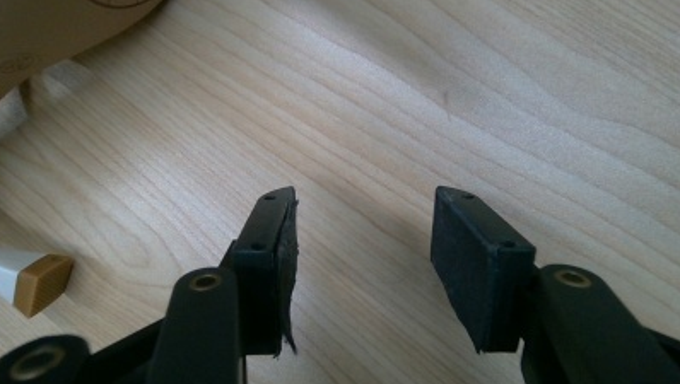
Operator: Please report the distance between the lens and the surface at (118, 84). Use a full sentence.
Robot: The z-distance from the camera to the surface at (118, 84) is 0.133 m.
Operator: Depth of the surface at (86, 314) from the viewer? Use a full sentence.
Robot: The surface at (86, 314) is at a depth of 0.129 m.
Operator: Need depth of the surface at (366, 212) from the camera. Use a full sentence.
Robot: The z-distance from the camera to the surface at (366, 212) is 0.123 m.
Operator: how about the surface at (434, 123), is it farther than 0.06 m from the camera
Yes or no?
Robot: Yes
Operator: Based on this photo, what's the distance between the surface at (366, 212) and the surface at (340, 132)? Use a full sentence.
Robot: The surface at (366, 212) and the surface at (340, 132) sit about 0.028 m from each other.
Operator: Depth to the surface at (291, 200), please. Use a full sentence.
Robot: The camera depth at the surface at (291, 200) is 0.092 m.
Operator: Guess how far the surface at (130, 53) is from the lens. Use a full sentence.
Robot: The surface at (130, 53) appears at a camera distance of 0.133 m.
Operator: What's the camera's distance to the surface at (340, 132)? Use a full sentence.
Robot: Looking through the camera, the surface at (340, 132) is about 0.125 m away.
